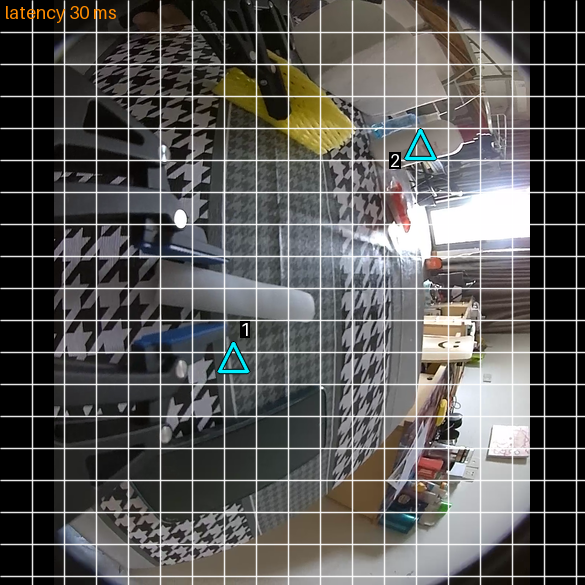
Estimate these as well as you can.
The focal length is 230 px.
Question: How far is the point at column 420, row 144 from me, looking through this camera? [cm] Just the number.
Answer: 21.0

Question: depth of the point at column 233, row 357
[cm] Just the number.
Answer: 13.6

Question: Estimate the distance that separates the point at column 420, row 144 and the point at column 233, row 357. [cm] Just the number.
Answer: 33.5

